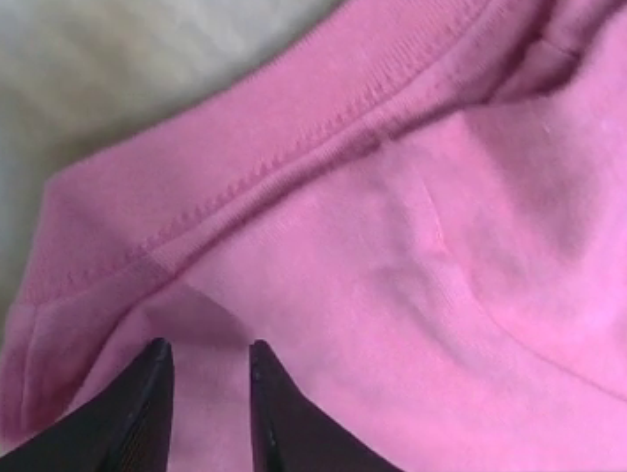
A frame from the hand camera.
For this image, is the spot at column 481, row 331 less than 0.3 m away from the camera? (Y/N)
Y.

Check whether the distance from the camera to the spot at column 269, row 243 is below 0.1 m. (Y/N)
N.

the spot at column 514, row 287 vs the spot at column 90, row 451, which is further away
The spot at column 514, row 287.

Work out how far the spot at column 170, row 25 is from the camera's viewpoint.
About 0.136 m.

